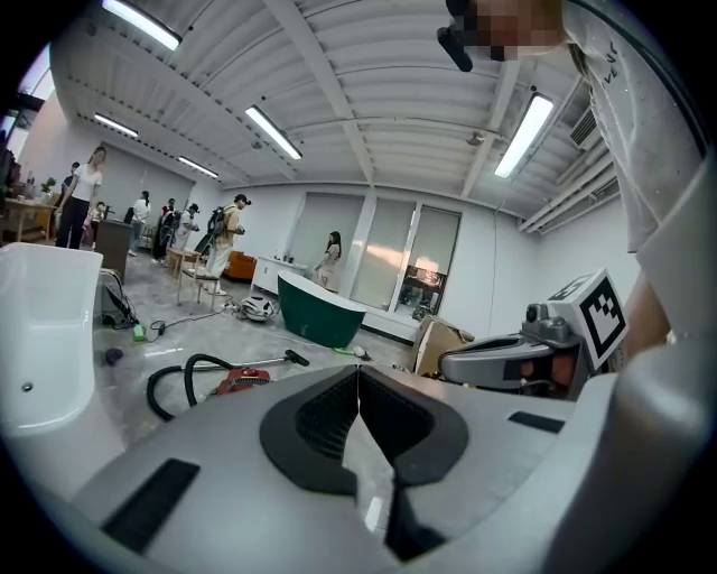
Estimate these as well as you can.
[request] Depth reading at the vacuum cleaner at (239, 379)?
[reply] about 0.42 m
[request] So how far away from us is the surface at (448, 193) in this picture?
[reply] about 2.54 m
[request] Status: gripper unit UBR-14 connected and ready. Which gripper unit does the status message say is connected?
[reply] UBR-14
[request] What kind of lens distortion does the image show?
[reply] Strong fisheye distortion
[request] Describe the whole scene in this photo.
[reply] A fisheye view looks past a grey gripper with black jaws into a large white room with a grey floor and strip lights on the ceiling. Several people stand around the room, and there are bathtubs, a red machine with a black hose, and some furniture. On the right is another grey device carrying a black-and-white square marker, near a person in a pale top.
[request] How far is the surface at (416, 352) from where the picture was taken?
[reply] about 1.77 m
